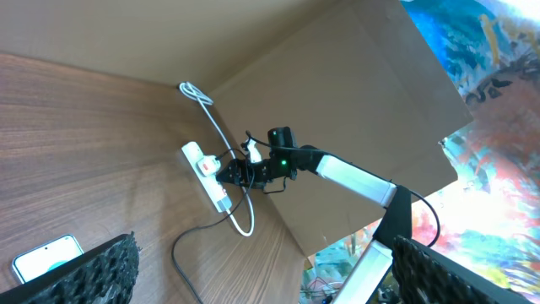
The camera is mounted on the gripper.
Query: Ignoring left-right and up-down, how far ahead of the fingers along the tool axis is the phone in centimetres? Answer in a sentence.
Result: The phone is 14.9 cm ahead.
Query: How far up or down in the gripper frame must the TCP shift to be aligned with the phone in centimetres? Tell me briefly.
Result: Roughly 17.3 cm down.
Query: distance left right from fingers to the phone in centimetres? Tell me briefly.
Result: Looks like 26.3 cm left.
